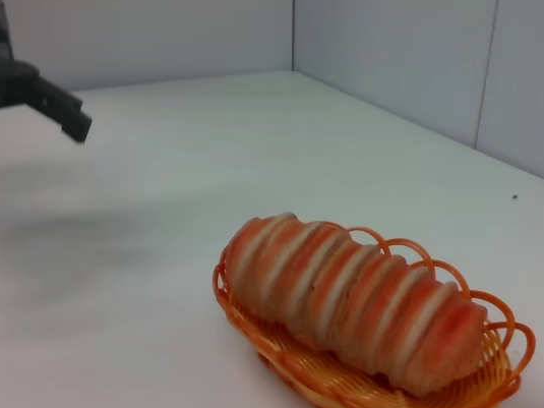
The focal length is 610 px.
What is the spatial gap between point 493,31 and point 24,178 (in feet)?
1.510

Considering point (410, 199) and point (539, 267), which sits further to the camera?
point (410, 199)

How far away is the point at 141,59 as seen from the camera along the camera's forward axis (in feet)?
2.843

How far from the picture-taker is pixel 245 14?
0.898 meters

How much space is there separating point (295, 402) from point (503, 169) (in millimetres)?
372

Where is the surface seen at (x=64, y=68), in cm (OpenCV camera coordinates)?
(-27.5, -18.0, 83.3)

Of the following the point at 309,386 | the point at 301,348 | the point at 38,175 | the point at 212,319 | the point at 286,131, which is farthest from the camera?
the point at 286,131

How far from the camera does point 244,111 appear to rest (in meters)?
0.769

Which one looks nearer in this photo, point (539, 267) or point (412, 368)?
point (412, 368)

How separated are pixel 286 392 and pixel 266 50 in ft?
2.306

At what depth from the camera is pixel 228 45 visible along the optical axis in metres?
0.907

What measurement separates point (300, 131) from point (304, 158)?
0.086m

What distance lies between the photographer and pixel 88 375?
0.329 meters

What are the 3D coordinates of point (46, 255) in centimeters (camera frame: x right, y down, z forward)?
(-15.8, 3.6, 44.4)

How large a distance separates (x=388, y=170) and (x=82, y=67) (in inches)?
18.54

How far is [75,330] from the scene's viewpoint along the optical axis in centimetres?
36.4

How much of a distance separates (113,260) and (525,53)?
1.323 feet

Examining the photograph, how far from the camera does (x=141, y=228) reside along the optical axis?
1.577 ft

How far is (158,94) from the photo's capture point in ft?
2.782

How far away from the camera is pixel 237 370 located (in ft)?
1.079

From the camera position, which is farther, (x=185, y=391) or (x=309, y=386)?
(x=185, y=391)

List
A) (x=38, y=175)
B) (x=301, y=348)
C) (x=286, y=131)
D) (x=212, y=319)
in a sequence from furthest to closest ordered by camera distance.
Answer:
(x=286, y=131)
(x=38, y=175)
(x=212, y=319)
(x=301, y=348)

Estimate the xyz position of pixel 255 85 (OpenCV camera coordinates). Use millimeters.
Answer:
(-24, -171, 890)
